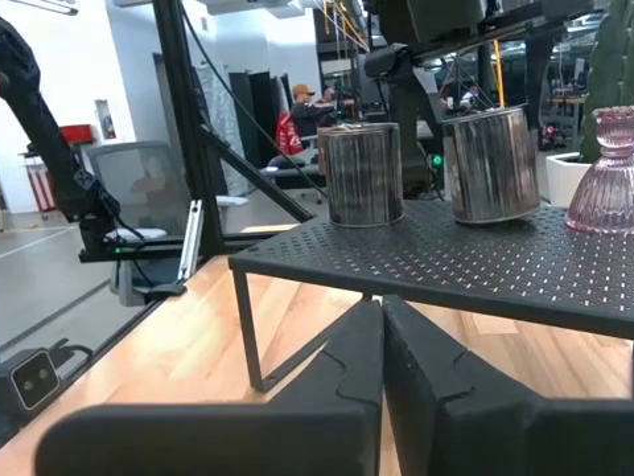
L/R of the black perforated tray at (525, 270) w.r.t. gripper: right
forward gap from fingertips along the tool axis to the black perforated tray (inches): 6.2
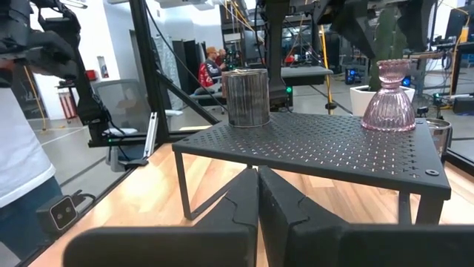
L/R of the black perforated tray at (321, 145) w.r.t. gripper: right
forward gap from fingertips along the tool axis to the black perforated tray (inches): 7.1
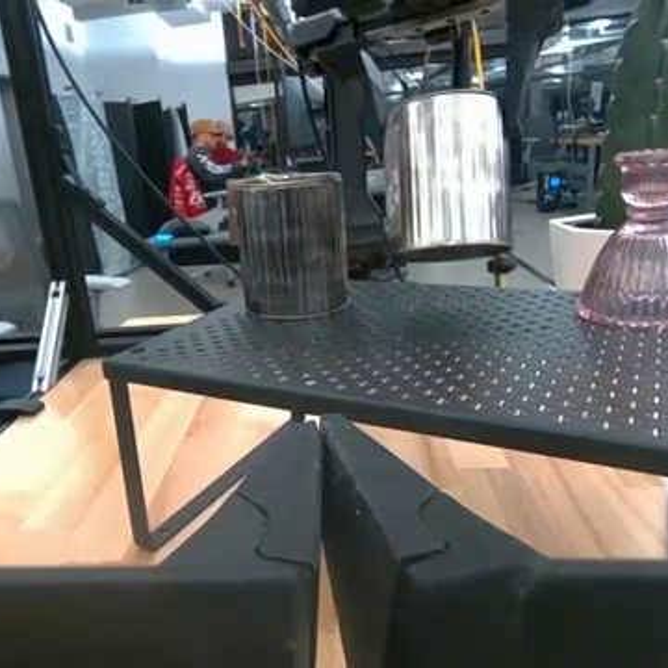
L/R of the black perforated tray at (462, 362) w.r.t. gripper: right
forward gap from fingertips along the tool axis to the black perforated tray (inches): 7.3
